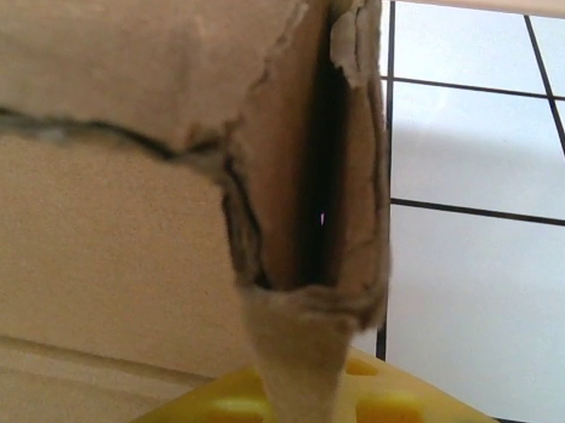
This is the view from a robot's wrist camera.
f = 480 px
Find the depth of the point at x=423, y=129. About 0.270 metres
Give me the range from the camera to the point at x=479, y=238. About 0.224 metres
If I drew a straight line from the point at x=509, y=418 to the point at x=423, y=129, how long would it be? About 0.156 metres
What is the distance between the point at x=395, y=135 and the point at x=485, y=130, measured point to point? About 0.053 metres
